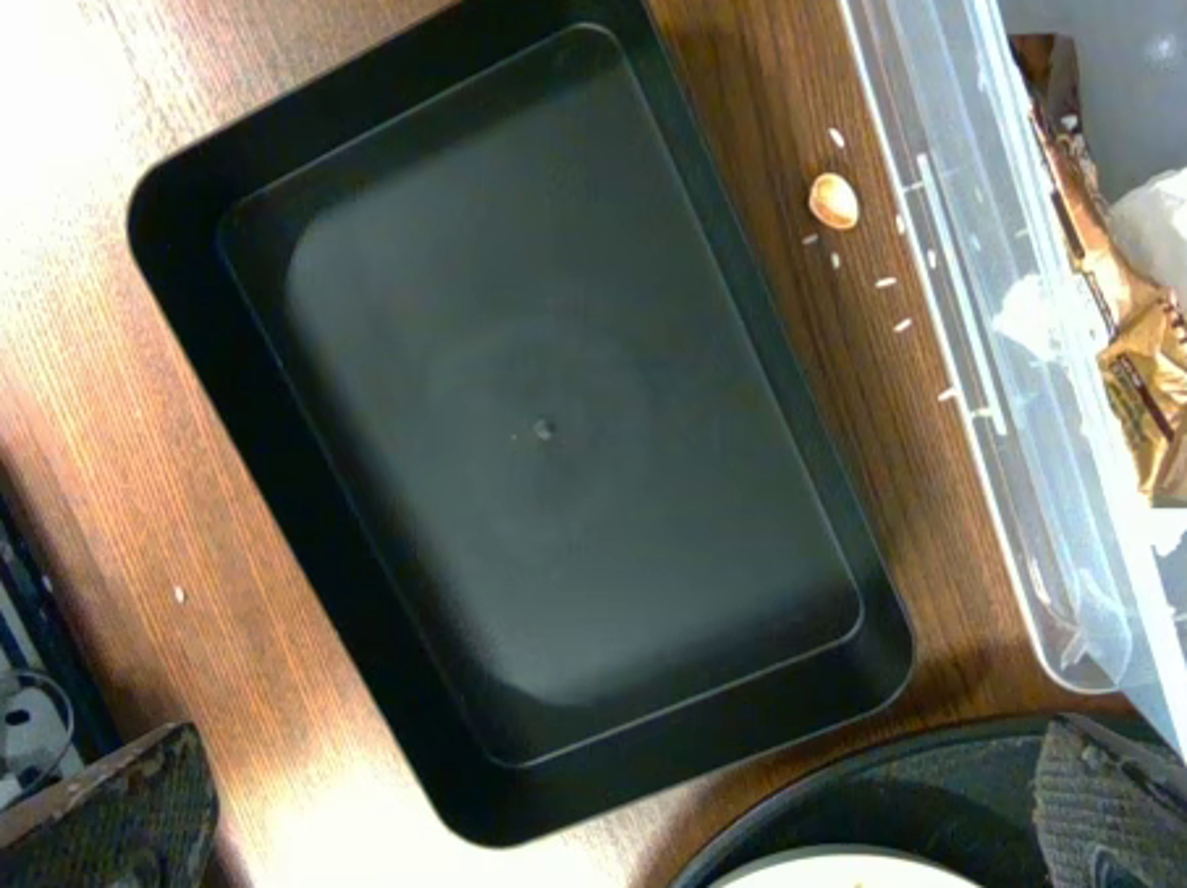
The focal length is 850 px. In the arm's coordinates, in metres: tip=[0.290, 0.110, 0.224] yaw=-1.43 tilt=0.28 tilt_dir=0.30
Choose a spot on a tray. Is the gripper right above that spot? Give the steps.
Tray: pixel (446, 255)
Going straight down, the gripper lands at: (656, 445)
Offset right in the picture ≈ -0.079 m
Offset up in the picture ≈ 0.071 m
Picture right, in the arm's axes = (cos(yaw), sin(yaw)) = (cos(-1.43), sin(-1.43)) = (0.140, -0.990)
Picture up, in the arm's axes = (-sin(yaw), cos(yaw)) = (0.990, 0.140)
Move = offset right · picture right + offset up · picture up = -0.079 · (0.140, -0.990) + 0.071 · (0.990, 0.140) = (0.059, 0.088) m
New position = tip + move = (0.290, 0.110) + (0.059, 0.088) = (0.349, 0.198) m
Length of the move = √(0.059² + 0.088²) = 0.106 m
Lined up (within 0.02 m)? 0.106 ≥ 0.02, so no
